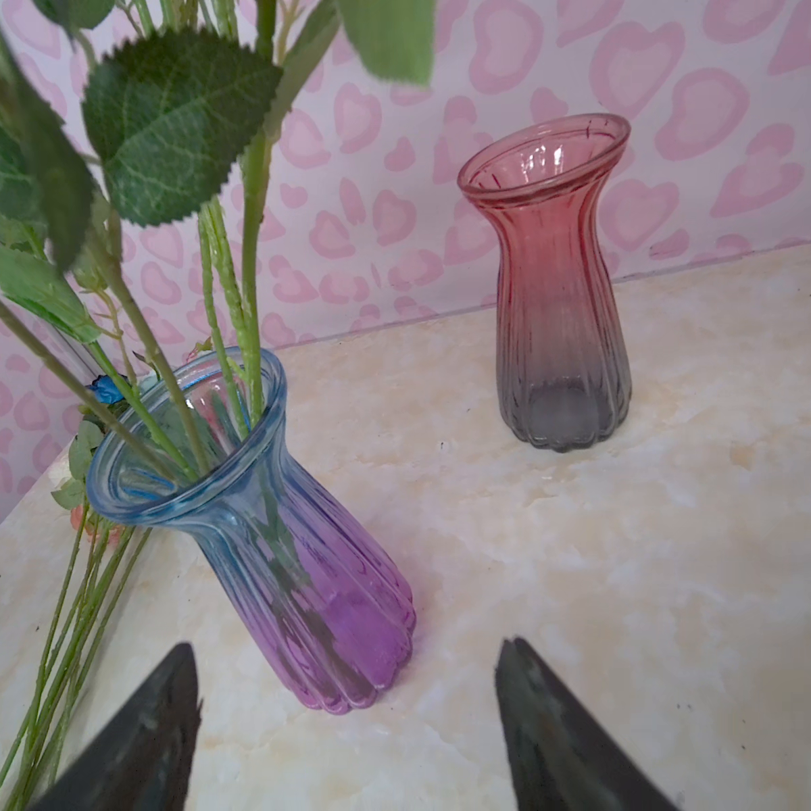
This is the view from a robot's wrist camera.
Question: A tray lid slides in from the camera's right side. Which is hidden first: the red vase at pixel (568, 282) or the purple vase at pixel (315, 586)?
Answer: the red vase

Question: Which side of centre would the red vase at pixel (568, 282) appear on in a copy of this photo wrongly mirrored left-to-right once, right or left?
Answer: left

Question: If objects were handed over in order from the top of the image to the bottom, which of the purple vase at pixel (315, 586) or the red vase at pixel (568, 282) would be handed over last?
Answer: the purple vase

